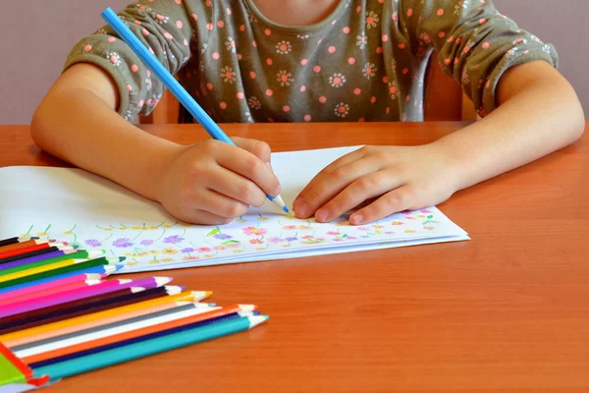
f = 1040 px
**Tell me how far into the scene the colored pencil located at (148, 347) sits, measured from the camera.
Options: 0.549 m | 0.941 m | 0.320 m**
0.549 m

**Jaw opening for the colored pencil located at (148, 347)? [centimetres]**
0.7 cm

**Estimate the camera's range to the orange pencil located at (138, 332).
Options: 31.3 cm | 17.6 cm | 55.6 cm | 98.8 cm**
55.6 cm

